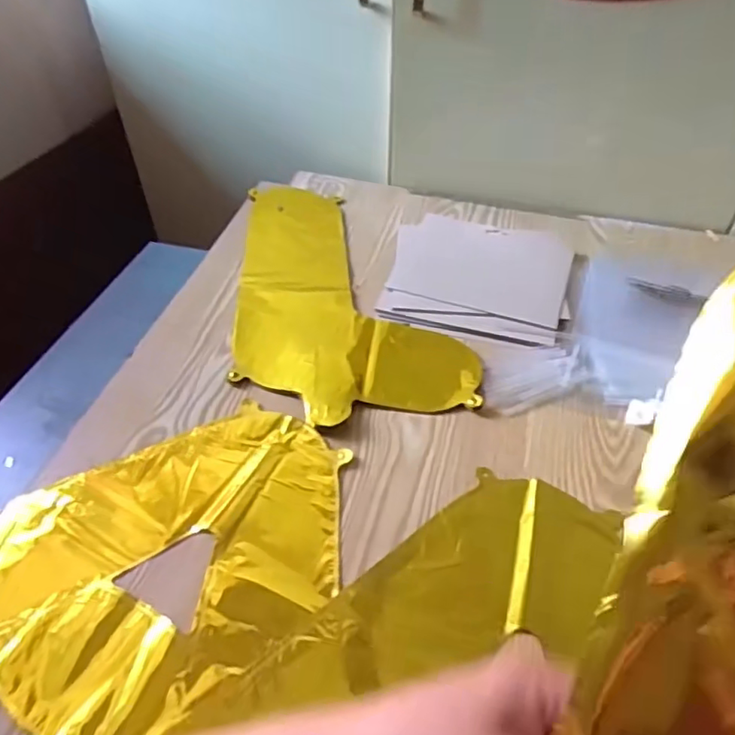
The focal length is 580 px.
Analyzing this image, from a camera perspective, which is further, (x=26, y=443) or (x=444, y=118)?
(x=444, y=118)

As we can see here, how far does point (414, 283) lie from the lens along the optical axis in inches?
26.80

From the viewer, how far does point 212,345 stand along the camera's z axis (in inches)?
23.68

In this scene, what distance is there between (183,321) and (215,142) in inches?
23.86

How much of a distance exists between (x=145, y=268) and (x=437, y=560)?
0.537 m

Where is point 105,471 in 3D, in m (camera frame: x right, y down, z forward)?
(-0.222, 0.088, 0.493)

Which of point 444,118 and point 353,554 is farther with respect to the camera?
point 444,118

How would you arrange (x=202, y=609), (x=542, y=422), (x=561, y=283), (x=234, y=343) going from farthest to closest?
1. (x=561, y=283)
2. (x=234, y=343)
3. (x=542, y=422)
4. (x=202, y=609)

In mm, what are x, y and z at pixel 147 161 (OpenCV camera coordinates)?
(-396, -371, 1050)

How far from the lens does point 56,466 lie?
1.673 feet

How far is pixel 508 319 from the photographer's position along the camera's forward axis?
635 mm

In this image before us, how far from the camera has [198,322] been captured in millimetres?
626

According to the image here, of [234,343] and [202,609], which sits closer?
[202,609]

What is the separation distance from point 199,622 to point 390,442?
0.211m

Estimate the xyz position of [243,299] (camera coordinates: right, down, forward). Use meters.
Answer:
(-0.139, -0.076, 0.654)

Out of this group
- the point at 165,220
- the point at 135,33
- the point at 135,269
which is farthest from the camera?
the point at 165,220

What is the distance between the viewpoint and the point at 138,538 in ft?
1.527

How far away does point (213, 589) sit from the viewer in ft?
1.391

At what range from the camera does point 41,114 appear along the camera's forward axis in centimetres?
104.7

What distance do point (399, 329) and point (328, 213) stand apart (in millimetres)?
248

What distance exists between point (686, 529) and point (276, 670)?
292 millimetres

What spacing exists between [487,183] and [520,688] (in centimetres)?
71.4

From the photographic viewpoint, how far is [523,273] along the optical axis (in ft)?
2.232
